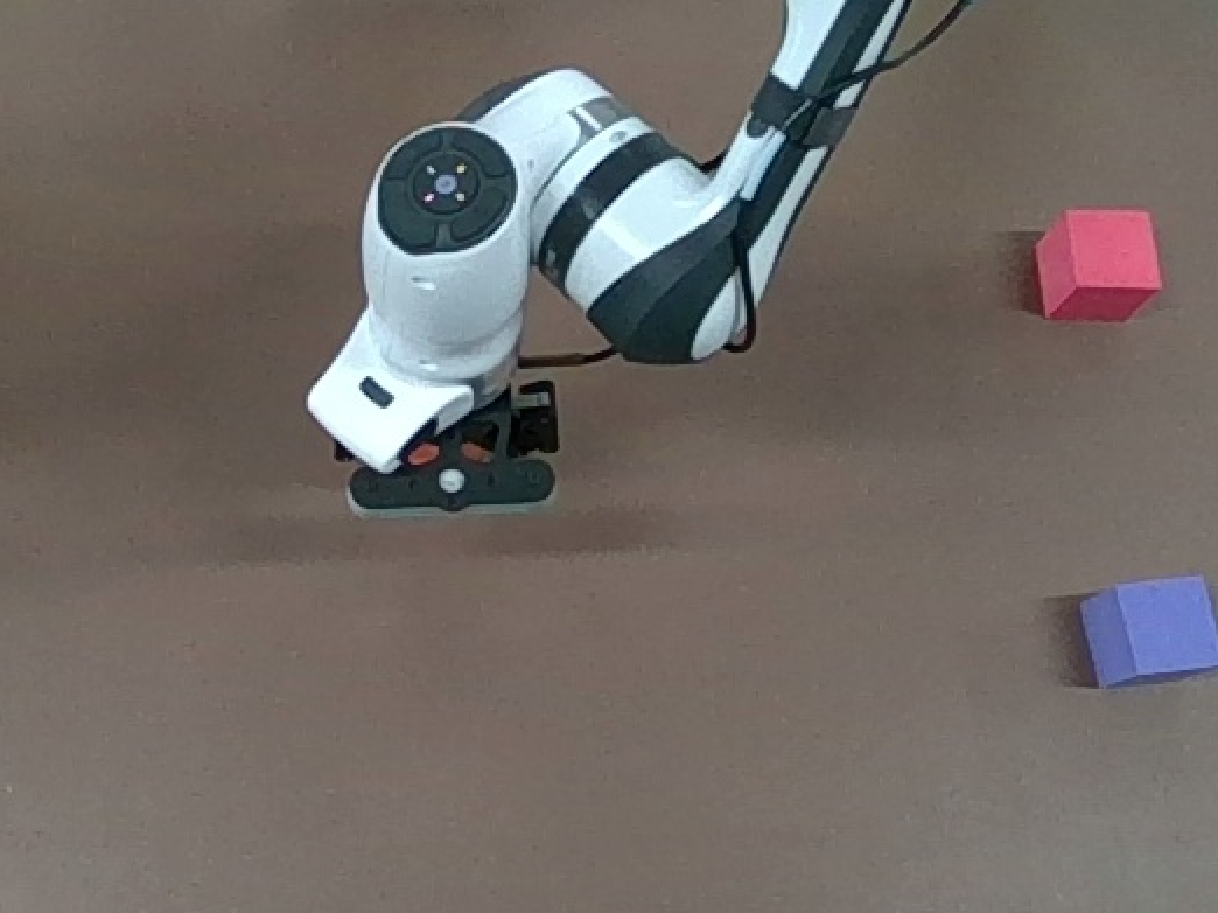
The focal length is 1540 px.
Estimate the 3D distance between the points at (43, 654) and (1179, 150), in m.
0.94
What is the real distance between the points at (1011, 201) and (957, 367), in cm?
14.8
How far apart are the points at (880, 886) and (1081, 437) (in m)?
0.36
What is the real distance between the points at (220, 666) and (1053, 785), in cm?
56.9
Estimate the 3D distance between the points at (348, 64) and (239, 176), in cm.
13.2
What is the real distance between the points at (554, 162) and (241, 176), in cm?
46.8
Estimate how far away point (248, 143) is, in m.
1.22
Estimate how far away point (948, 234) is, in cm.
117.8
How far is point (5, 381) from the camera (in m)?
1.15
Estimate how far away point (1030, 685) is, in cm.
105.7
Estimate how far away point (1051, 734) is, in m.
1.04
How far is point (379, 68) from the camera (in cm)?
123.6
